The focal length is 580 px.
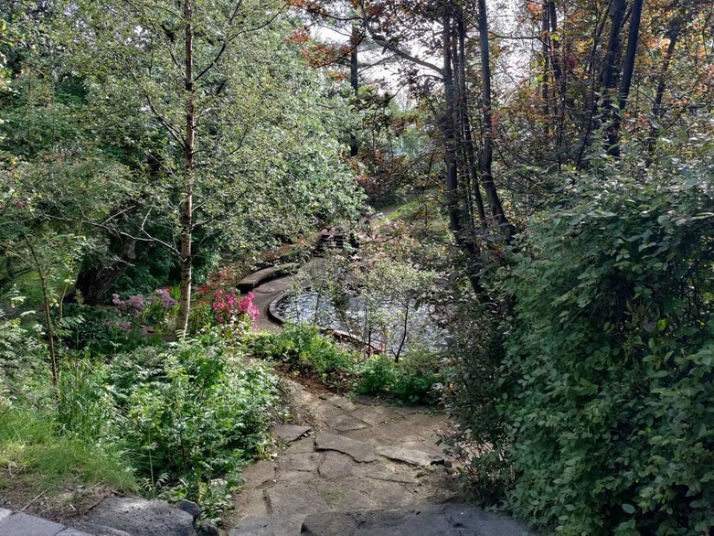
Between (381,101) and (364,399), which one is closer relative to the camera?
(381,101)

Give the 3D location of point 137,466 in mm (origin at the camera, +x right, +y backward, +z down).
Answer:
(-1533, -4018, 1389)

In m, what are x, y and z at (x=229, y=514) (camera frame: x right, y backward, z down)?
(-0.88, -3.99, 1.70)

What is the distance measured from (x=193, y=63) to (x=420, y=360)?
4.51m

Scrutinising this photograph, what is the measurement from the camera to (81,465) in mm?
3333

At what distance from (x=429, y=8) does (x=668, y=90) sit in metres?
1.99

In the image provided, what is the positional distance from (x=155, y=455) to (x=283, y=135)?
145 inches

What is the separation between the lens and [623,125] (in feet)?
12.6

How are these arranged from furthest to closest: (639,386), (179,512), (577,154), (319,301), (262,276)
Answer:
1. (262,276)
2. (319,301)
3. (577,154)
4. (179,512)
5. (639,386)

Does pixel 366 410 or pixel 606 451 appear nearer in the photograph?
pixel 606 451

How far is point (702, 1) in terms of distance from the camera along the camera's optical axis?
13.5 ft

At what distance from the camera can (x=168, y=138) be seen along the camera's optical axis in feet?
23.3

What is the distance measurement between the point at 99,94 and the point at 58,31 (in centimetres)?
69

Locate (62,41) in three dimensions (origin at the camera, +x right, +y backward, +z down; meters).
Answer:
(-3.03, -5.90, -2.32)

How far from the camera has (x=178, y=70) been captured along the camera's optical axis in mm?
5950

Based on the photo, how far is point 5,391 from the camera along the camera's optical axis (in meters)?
4.22

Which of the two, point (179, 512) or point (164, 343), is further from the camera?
point (164, 343)

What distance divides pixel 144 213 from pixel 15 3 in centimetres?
546

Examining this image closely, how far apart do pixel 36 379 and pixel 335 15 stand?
421 cm

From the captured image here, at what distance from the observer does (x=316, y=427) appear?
230 inches

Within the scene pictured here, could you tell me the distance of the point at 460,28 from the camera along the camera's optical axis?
460 cm

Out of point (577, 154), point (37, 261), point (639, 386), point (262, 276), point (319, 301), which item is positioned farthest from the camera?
point (262, 276)

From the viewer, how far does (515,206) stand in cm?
415
